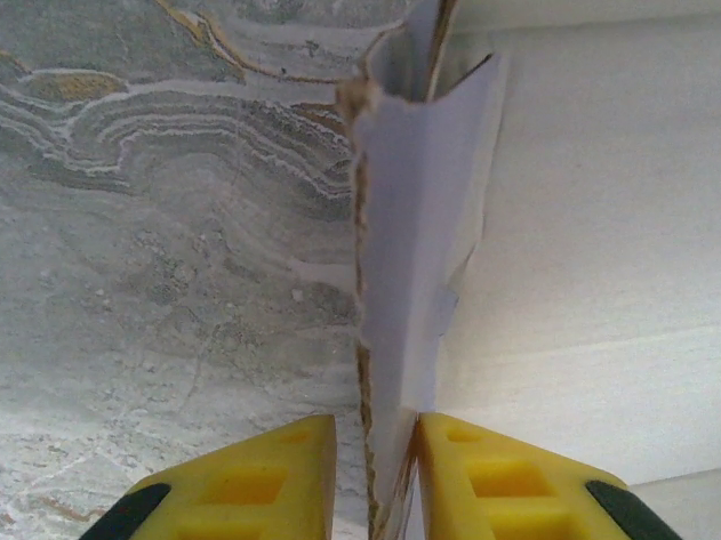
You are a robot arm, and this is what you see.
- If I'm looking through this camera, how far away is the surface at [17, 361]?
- 0.10 m.
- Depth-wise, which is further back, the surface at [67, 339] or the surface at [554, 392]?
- The surface at [554, 392].
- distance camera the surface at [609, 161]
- 0.10 m.
